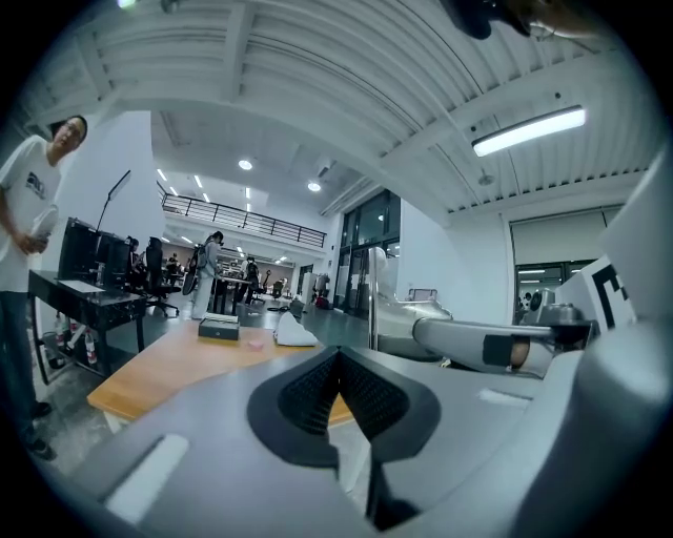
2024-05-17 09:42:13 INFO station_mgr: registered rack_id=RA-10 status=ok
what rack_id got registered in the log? RA-10
The spot at (218,329) is how far from the spot at (408,149)? Give it in cm. Round it. Spell it out. Two hundred thirty-four centimetres.
Do you think the spot at (222,358) or the spot at (218,329) is closer to the camera? The spot at (222,358).
please estimate depth for the spot at (465,165)
Give it in cm. Round it. Spell it out. One hundred forty-seven centimetres.
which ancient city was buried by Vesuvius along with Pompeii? Herculaneum
Tell me if the spot at (358,252) is beyond 820 centimetres from the camera. Yes or no? No.
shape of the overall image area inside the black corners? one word Circular
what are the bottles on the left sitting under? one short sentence They are under the black table.
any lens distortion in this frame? Yes, strong fisheye distortion
